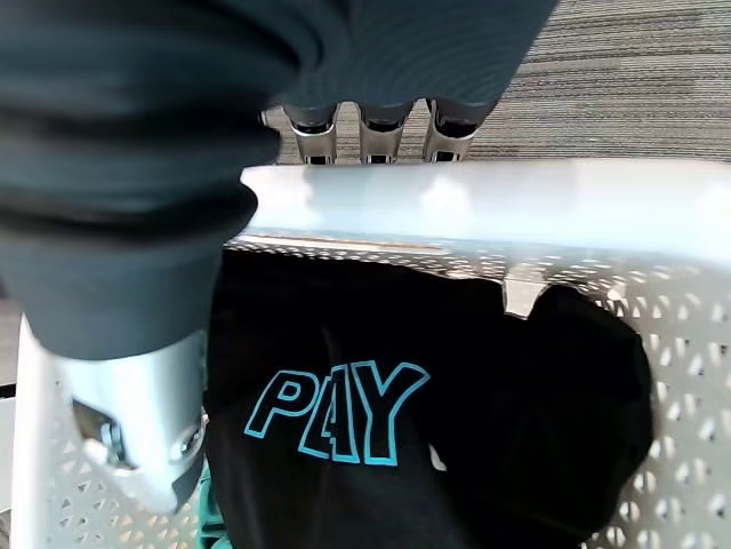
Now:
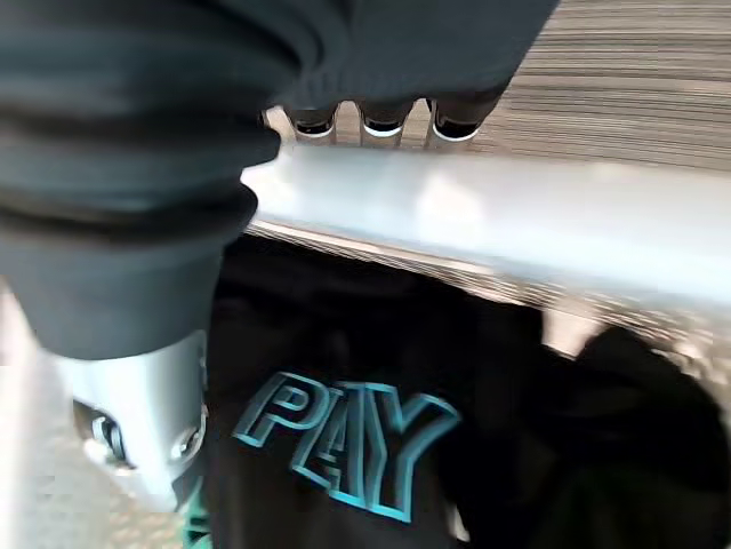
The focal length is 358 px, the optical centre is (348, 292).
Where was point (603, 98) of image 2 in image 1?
[544, 83]
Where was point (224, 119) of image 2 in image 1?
on the gripper
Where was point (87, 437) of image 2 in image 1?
on the gripper
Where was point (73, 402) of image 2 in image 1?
on the gripper
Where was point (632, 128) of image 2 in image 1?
[573, 108]
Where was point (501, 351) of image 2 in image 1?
[470, 326]
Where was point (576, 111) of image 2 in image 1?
[521, 98]
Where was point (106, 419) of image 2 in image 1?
on the gripper
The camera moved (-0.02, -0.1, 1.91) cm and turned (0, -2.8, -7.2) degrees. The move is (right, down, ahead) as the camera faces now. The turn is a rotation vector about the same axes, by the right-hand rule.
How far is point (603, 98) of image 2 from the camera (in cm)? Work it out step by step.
In image 1: (544, 83)
Lens distortion: small
With the camera's turn undone = (544, 83) rotated by (0, 2.8, 7.2) degrees = (593, 105)
Shift in x = 593 - 603 = -10 px
Pixels from centre = 593 - 348 = 245 px
Depth = (focal length * move right - pixels from centre * move ahead) / shift = (358 * (-0.02) - 245 * 1.91) / (-10) = (-7.16 - 467.95) / (-10) = -475.11 / (-10) = 47.5 cm
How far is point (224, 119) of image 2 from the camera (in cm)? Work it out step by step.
In image 1: it moves with the camera, so can't triangulate
Estimated depth ≈ 4.8 cm
